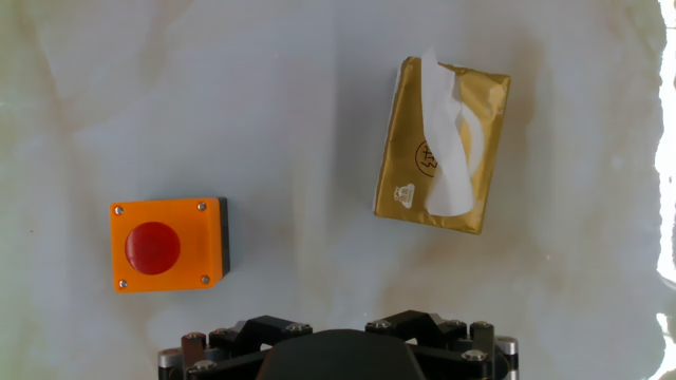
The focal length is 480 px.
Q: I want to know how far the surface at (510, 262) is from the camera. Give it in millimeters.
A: It's 444 mm away.
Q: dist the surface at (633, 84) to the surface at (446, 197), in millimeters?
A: That's roughly 229 mm.
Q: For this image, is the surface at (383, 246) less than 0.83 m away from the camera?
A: Yes.
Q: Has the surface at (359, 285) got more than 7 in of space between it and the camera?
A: Yes.
